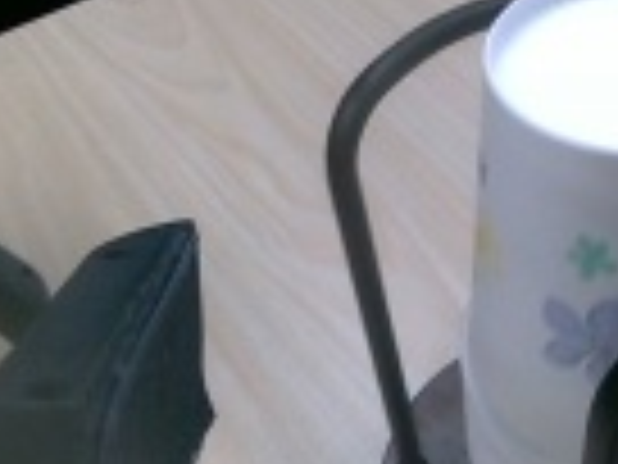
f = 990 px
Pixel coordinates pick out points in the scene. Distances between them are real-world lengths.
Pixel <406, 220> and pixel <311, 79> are 9.8 cm apart.
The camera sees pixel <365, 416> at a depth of 28.5 cm.
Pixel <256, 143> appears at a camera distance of 38.6 cm.
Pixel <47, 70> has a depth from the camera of 45.1 cm.
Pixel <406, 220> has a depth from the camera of 33.9 cm.
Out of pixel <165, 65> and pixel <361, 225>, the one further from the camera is pixel <165, 65>.
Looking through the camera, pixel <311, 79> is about 40.9 cm away.
